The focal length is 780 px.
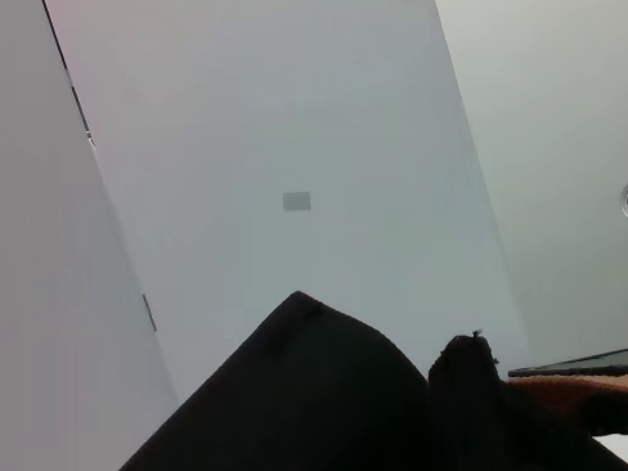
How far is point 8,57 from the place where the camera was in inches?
31.34

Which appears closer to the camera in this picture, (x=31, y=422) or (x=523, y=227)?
(x=31, y=422)

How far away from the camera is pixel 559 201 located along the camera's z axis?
0.863 meters

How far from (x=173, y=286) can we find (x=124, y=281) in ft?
0.186

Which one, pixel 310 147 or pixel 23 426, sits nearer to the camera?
pixel 23 426

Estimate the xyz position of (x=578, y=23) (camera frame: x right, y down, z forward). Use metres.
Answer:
(0.280, -0.225, 0.833)

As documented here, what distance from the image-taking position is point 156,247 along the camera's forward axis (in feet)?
3.024

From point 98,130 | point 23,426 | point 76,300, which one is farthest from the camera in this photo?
point 98,130

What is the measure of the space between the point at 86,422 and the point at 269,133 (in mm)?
362

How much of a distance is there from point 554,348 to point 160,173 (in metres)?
0.494

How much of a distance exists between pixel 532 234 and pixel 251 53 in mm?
372

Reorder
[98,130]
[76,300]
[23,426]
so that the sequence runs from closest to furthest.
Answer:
[23,426] → [76,300] → [98,130]

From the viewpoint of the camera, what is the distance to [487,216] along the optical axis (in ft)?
2.863

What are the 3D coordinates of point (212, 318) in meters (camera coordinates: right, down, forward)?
(-0.119, 0.098, 0.929)

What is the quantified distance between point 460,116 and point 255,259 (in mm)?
283

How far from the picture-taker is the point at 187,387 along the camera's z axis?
95.2 centimetres

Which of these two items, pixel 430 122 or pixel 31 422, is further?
pixel 430 122

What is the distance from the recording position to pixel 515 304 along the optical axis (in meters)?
0.886

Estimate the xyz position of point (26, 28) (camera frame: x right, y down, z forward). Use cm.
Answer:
(-30.0, -21.6, 84.2)

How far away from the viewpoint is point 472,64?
0.851 m

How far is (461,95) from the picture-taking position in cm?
85.8

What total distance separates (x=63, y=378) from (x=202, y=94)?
343 millimetres

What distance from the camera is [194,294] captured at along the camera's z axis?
0.926m
